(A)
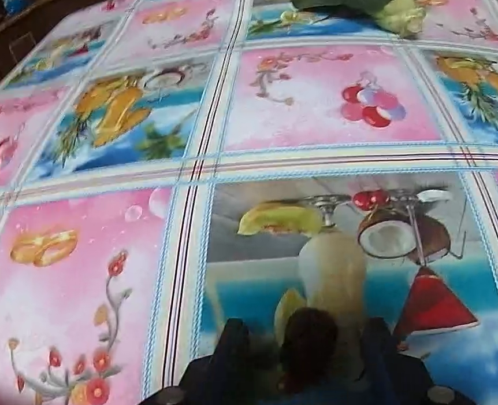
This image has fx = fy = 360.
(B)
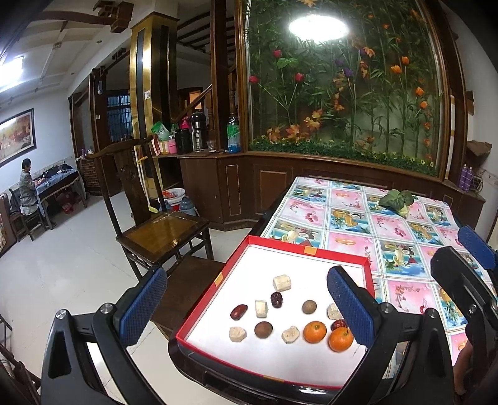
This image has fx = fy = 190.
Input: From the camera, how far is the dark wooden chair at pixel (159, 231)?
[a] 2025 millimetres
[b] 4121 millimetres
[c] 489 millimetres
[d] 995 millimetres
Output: [d]
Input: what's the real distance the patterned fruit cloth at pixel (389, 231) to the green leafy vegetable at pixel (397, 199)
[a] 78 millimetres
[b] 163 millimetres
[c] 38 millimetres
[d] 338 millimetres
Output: [b]
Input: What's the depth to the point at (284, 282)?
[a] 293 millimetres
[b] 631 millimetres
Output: [a]
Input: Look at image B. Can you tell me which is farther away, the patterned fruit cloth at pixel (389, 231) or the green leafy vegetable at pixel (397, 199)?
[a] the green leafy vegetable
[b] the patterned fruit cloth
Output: [a]
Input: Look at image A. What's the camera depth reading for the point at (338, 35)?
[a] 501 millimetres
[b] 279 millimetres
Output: [b]
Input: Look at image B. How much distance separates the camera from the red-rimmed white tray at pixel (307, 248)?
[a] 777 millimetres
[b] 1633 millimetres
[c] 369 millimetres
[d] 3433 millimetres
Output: [c]
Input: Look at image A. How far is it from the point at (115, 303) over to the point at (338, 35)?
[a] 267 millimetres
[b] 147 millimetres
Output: [a]
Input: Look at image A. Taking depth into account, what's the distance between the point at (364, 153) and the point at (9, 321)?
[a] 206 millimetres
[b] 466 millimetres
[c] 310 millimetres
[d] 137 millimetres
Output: [a]
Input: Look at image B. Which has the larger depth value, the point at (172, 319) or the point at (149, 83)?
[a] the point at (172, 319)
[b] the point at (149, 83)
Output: [b]
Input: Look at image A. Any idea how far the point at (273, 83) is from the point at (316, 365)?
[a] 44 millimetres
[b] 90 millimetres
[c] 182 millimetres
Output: [c]
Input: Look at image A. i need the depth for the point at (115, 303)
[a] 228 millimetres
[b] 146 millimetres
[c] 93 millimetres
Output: [b]
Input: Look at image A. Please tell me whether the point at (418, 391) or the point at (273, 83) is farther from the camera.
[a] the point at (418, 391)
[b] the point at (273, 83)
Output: [b]
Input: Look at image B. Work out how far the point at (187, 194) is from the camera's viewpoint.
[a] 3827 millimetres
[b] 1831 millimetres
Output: [b]
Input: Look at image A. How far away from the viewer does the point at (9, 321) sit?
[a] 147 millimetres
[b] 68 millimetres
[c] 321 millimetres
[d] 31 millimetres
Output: [a]
